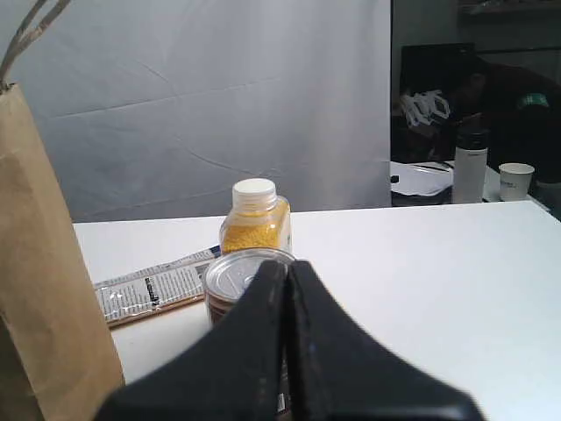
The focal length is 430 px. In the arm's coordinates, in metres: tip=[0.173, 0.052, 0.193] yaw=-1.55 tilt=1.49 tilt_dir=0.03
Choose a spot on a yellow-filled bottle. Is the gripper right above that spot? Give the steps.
Yellow-filled bottle: pixel (255, 220)
Where the gripper would land: below the image
Offset right in the image: about -0.026 m
Offset up in the image: about 0.243 m
Image right, in the arm's axes = (cos(yaw), sin(yaw)) = (cos(-1.55), sin(-1.55)) = (0.021, -1.000)
Image up, in the arm's axes = (-sin(yaw), cos(yaw)) = (1.000, 0.021)
Move = offset right * image right + offset up * image up = -0.026 * (0.021, -1.000) + 0.243 * (1.000, 0.021) = (0.242, 0.031) m
Goal = tip + move = (0.173, 0.052) + (0.242, 0.031) = (0.415, 0.083) m
Distance to move = sqrt(0.242^2 + 0.031^2) = 0.244 m
Lined up (within 0.02 m)? 0.244 >= 0.02, so no
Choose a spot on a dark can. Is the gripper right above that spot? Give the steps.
Dark can: pixel (230, 281)
Where the gripper would land: below the image
Offset right in the image: about -0.043 m
Offset up in the image: about 0.166 m
Image right, in the arm's axes = (cos(yaw), sin(yaw)) = (cos(-1.55), sin(-1.55)) = (0.021, -1.000)
Image up, in the arm's axes = (-sin(yaw), cos(yaw)) = (1.000, 0.021)
Move = offset right * image right + offset up * image up = -0.043 * (0.021, -1.000) + 0.166 * (1.000, 0.021) = (0.165, 0.046) m
Goal = tip + move = (0.173, 0.052) + (0.165, 0.046) = (0.338, 0.098) m
Distance to move = sqrt(0.165^2 + 0.046^2) = 0.171 m
Lined up (within 0.02 m)? 0.171 >= 0.02, so no
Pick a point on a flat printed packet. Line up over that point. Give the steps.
Flat printed packet: pixel (153, 290)
Where the gripper would land: below the image
Offset right in the image: about -0.152 m
Offset up in the image: about 0.302 m
Image right, in the arm's axes = (cos(yaw), sin(yaw)) = (cos(-1.55), sin(-1.55)) = (0.021, -1.000)
Image up, in the arm's axes = (-sin(yaw), cos(yaw)) = (1.000, 0.021)
Move = offset right * image right + offset up * image up = -0.152 * (0.021, -1.000) + 0.302 * (1.000, 0.021) = (0.299, 0.158) m
Goal = tip + move = (0.173, 0.052) + (0.299, 0.158) = (0.472, 0.210) m
Distance to move = sqrt(0.299^2 + 0.158^2) = 0.338 m
Lined up already (within 0.02 m)? 0.338 >= 0.02, so no
